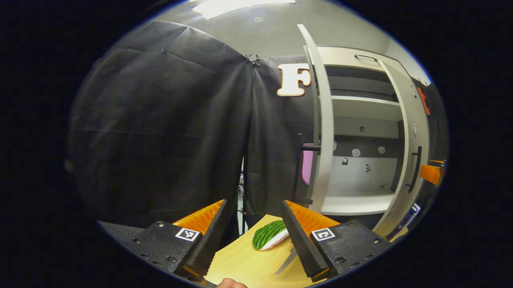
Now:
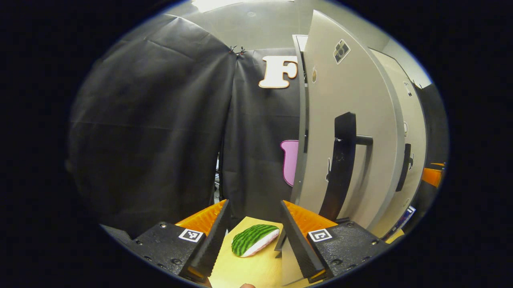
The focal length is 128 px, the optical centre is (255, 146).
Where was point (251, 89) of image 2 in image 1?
[270, 97]
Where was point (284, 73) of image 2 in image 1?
[299, 81]
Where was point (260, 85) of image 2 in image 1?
[278, 93]
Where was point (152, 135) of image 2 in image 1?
[185, 142]
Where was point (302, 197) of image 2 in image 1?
[317, 193]
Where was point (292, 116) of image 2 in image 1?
[308, 122]
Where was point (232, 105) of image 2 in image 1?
[254, 112]
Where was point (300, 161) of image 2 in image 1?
[315, 163]
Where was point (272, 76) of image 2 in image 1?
[289, 84]
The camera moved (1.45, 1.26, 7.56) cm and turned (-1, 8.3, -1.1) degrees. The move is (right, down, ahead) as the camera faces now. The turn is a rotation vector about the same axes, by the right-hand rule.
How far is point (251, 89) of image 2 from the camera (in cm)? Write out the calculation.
Match in image 1: (270, 97)
Lens distortion: too large to triangulate
Depth ≈ 72.1 cm
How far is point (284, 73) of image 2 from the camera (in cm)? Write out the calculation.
Match in image 1: (299, 81)
Lens distortion: too large to triangulate
Depth ≈ 62.5 cm
